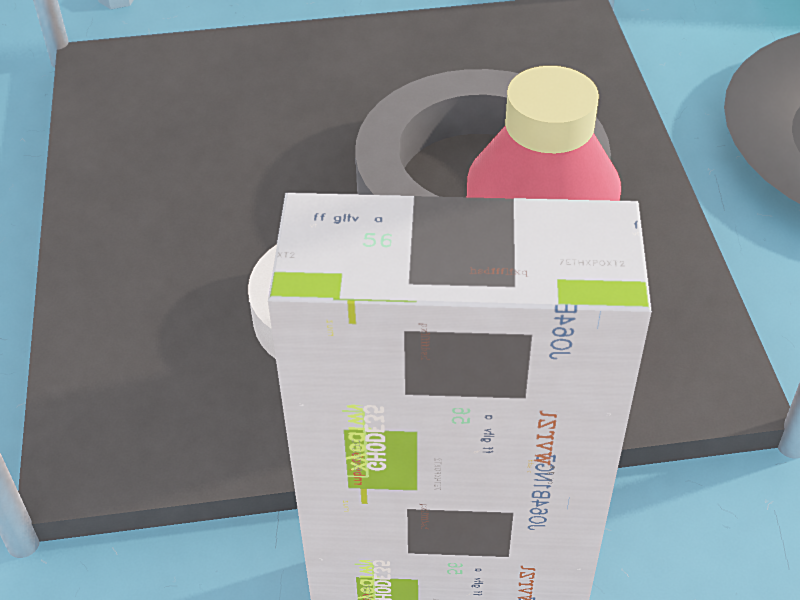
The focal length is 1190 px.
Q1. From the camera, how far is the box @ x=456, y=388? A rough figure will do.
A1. I'd estimate 304 mm.

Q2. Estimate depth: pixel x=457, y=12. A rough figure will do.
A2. 652 mm, roughly.

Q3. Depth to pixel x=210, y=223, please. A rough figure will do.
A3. Close to 545 mm.

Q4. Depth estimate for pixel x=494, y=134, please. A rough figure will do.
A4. The camera is 583 mm from pixel x=494, y=134.

